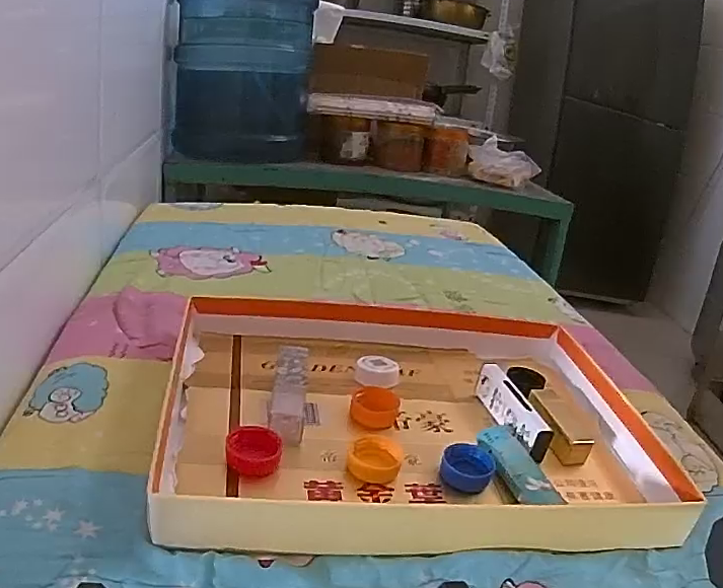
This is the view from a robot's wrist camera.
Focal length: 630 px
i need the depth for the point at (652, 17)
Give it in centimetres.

roughly 195.5 cm

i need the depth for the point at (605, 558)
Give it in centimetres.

roughly 29.1 cm

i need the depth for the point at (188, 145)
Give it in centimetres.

roughly 114.9 cm

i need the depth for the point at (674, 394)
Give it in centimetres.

roughly 175.3 cm

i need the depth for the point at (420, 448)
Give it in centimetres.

roughly 35.8 cm

